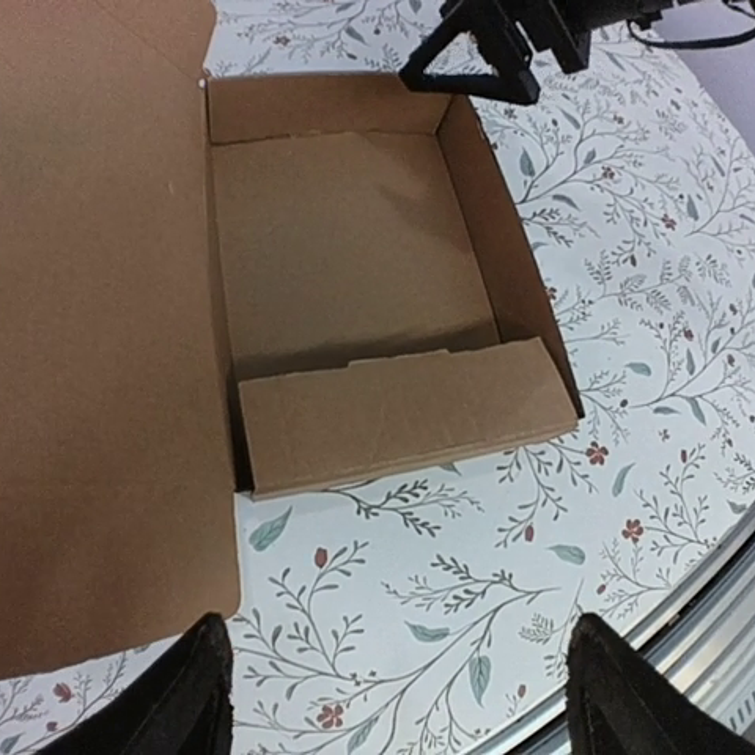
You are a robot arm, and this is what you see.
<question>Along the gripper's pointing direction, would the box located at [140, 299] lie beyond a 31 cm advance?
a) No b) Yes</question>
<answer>a) No</answer>
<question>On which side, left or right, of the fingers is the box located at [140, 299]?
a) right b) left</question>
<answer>b) left</answer>
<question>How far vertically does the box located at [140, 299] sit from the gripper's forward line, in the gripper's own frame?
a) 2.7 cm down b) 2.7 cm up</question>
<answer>b) 2.7 cm up</answer>
